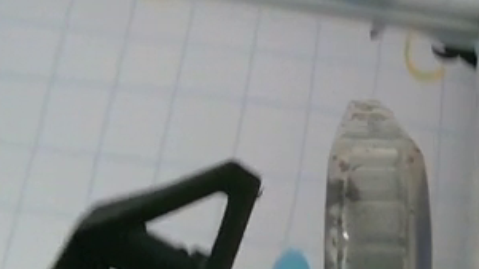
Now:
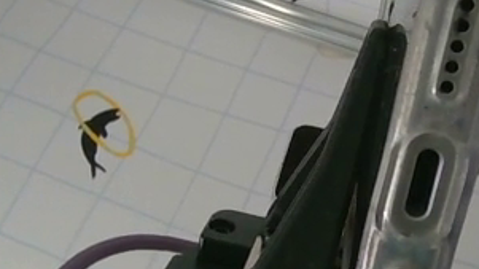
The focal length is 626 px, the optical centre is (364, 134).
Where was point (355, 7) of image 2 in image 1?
out of view
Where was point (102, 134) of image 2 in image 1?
out of view
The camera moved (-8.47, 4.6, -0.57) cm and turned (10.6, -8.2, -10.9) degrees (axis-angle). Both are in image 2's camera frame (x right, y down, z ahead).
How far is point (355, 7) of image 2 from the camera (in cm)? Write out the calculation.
In image 1: out of view, so can't triangulate
Depth by eye ~ 83.0 cm
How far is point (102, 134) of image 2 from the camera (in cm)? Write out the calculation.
In image 1: out of view, so can't triangulate
Depth by eye ~ 80.6 cm
